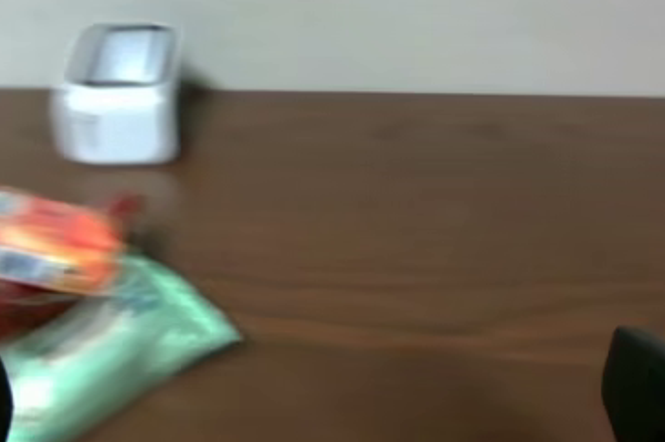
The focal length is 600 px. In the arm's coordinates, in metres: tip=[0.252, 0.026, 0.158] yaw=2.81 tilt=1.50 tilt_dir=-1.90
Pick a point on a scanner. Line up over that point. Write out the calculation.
Scanner: pixel (119, 92)
Where the gripper would land: below the picture
Gap right in the picture ≈ -0.140 m
Gap up in the picture ≈ 0.372 m
Picture right, in the arm's axes = (cos(yaw), sin(yaw)) = (cos(2.81), sin(2.81)) = (-0.946, 0.326)
Picture up, in the arm's axes = (-sin(yaw), cos(yaw)) = (-0.326, -0.946)
Move = gap right * picture right + gap up * picture up = -0.140 * (-0.946, 0.326) + 0.372 * (-0.326, -0.946) = (0.011, -0.398) m
Target = tip + move = (0.252, 0.026) + (0.011, -0.398) = (0.263, -0.372) m
Distance to move = sqrt(0.011^2 + (-0.398)^2) = 0.398 m
Lined up already (within 0.02 m)? 0.398 >= 0.02, so no
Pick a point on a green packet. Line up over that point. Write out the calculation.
Green packet: pixel (108, 353)
Where the gripper would land: below the picture
Gap right in the picture ≈ -0.089 m
Gap up in the picture ≈ 0.132 m
Picture right, in the arm's axes = (cos(yaw), sin(yaw)) = (cos(2.81), sin(2.81)) = (-0.946, 0.326)
Picture up, in the arm's axes = (-sin(yaw), cos(yaw)) = (-0.326, -0.946)
Move = gap right * picture right + gap up * picture up = -0.089 * (-0.946, 0.326) + 0.132 * (-0.326, -0.946) = (0.041, -0.154) m
Target = tip + move = (0.252, 0.026) + (0.041, -0.154) = (0.293, -0.128) m
Distance to move = sqrt(0.041^2 + (-0.154)^2) = 0.159 m
Lined up already (within 0.02 m)? 0.159 >= 0.02, so no
